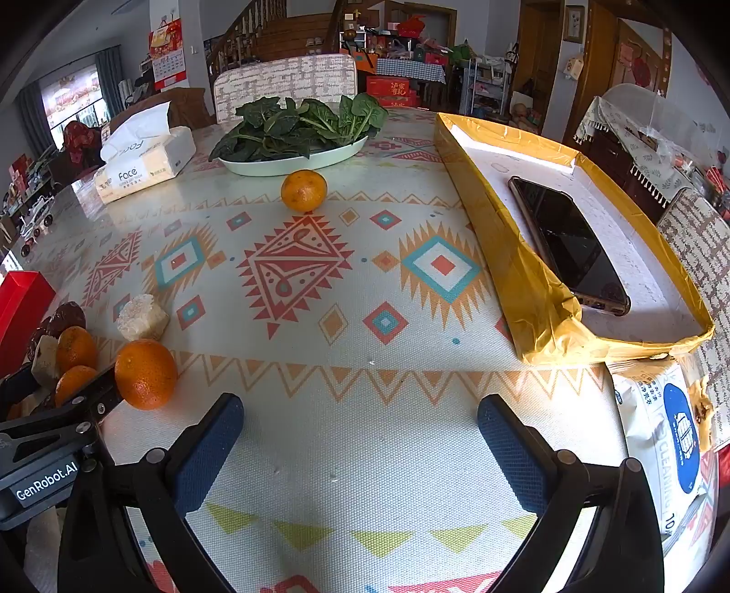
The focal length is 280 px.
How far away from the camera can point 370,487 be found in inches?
3.76

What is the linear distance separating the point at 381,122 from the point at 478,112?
3688mm

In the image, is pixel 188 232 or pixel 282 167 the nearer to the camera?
pixel 188 232

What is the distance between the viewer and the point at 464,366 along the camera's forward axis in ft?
0.415

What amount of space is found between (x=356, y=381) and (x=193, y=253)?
153 millimetres

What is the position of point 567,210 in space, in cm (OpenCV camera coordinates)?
(19.5, -9.8, 19.7)

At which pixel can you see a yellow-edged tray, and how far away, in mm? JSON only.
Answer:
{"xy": [539, 297], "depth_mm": 107}

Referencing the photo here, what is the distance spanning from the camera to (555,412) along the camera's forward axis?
10.9cm

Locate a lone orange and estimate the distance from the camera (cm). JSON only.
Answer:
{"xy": [304, 190], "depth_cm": 17.8}

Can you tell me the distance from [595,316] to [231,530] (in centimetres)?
23.5

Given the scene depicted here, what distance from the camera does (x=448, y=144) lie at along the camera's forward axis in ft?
0.738

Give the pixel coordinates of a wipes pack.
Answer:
[662,447]

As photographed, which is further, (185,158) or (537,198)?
(185,158)

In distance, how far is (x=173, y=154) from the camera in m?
0.255

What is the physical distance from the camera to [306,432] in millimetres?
109

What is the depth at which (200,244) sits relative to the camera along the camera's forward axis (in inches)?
7.23

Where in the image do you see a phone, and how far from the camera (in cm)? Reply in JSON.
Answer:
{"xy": [570, 247], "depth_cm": 16.4}

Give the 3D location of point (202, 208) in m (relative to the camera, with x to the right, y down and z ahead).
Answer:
(-0.145, -0.098, 0.215)

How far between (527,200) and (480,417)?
19.4 cm

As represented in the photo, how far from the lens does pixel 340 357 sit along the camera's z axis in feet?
0.427

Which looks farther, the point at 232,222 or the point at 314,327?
the point at 232,222
